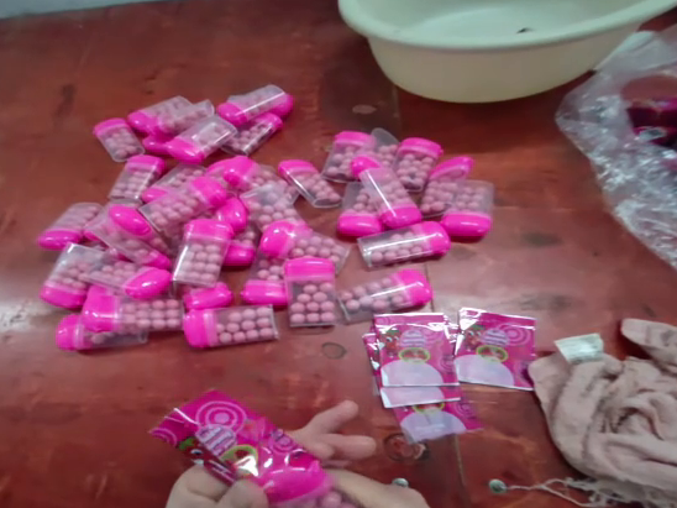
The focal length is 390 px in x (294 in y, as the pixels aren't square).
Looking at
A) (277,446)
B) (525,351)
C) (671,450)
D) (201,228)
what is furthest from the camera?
(201,228)

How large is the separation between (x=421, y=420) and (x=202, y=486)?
15.2 cm

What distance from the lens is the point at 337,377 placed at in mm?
268

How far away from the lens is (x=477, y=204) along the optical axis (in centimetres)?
36.2

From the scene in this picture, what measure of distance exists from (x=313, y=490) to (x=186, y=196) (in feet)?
0.958

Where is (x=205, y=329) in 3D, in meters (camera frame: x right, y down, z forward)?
(-0.099, 0.074, 0.271)

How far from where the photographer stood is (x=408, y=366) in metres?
0.269

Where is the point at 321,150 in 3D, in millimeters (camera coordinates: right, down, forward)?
(-20, -136, 422)

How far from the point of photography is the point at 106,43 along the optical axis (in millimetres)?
561

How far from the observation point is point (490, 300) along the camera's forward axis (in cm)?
31.2

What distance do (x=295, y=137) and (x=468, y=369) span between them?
0.346 meters

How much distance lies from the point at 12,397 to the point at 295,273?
0.838 feet

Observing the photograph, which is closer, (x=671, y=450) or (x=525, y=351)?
(x=671, y=450)

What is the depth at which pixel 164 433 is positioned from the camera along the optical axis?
0.150 meters

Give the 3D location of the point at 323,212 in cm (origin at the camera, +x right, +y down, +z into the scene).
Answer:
(-1.5, -4.9, 36.9)

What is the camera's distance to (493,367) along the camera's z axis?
273 mm

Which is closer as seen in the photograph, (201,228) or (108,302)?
(108,302)

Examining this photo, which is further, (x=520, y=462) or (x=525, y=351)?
(x=525, y=351)

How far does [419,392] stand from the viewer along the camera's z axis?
0.851 feet

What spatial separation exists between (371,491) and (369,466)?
73 mm

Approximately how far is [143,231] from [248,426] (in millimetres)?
207

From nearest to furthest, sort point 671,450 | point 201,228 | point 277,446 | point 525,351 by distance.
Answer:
point 277,446 < point 671,450 < point 525,351 < point 201,228

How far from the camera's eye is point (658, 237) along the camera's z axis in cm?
33.2
